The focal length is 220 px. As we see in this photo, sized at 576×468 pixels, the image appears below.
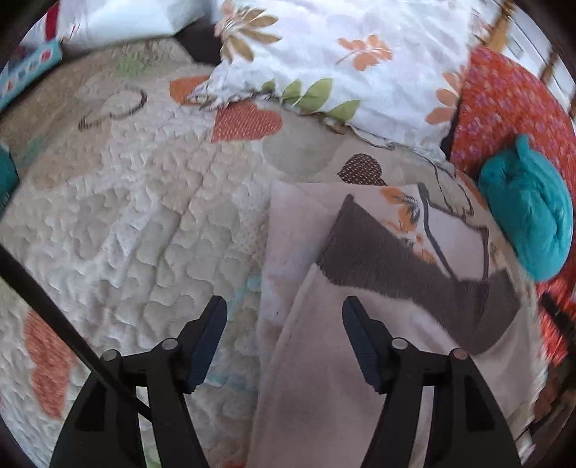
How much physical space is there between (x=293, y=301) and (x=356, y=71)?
0.947 feet

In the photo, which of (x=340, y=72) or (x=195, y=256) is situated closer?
(x=195, y=256)

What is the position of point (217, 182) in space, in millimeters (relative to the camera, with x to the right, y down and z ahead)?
(-61, -53, 190)

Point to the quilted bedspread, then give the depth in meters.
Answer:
(126, 234), 0.140 meters

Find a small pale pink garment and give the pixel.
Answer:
[324,360]

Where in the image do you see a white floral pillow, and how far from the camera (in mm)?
(342,61), 212 mm

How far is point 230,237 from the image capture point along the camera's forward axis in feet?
0.559

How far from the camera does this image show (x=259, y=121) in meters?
0.241

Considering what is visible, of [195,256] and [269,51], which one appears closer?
[195,256]

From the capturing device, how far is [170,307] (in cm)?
13.2

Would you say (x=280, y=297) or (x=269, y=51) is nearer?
(x=280, y=297)

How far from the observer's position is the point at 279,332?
0.445 ft

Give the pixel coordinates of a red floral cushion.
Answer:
[504,108]

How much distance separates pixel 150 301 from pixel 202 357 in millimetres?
74

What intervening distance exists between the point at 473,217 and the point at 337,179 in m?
0.272

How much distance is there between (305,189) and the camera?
0.204 metres

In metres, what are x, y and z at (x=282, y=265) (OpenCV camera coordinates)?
(-0.001, 0.017, 0.158)

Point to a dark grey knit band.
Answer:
(396, 262)

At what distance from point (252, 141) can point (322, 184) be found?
9.1 cm

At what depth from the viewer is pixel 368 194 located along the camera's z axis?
21.9 centimetres

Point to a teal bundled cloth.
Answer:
(529, 212)

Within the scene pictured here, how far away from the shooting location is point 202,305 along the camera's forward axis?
14.0cm

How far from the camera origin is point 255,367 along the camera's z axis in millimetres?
128
